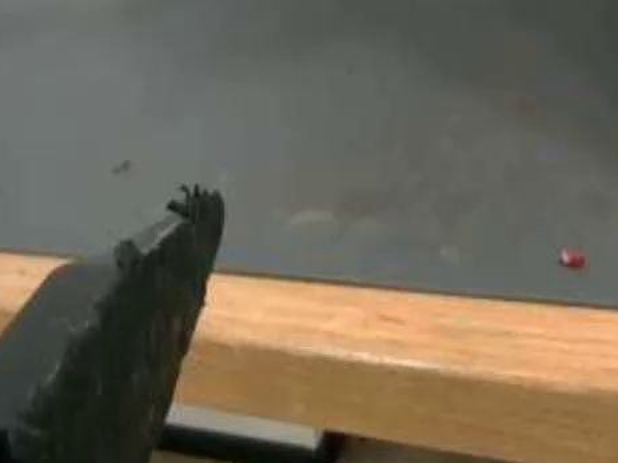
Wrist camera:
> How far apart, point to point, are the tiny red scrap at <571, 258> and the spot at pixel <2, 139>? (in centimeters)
Approx. 31.8cm.
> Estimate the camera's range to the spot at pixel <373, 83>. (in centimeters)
Approx. 37.7cm.
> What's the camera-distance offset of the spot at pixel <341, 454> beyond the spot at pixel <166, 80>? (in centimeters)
Approx. 87.2cm.
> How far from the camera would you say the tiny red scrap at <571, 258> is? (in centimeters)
Approx. 22.6cm.
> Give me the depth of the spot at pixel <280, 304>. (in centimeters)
Approx. 24.7cm.
